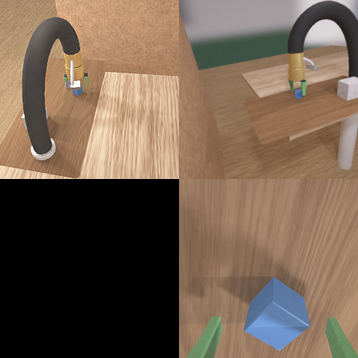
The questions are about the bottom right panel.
[request] I want to know how far the cube at (276, 315) is from the camera.
[reply] 11.2 cm
[request] I want to know how far pixel (193, 224) is from the camera.
[reply] 12.2 cm
[request] I want to know how far pixel (208, 194) is from the camera.
[reply] 11.3 cm
[request] I want to know how far pixel (185, 182) is from the camera.
[reply] 11.0 cm
[request] I want to know how far pixel (182, 202) is from the camera.
[reply] 11.6 cm
[request] I want to know how far pixel (351, 271) is from the camera.
[reply] 13.2 cm
[request] Which one is less deep in the scene, pixel (186, 302) or pixel (257, 238)?
[reply] pixel (257, 238)
[request] What is the true 3D distance from pixel (185, 182) to the cube at (276, 315)?
[reply] 10.6 cm
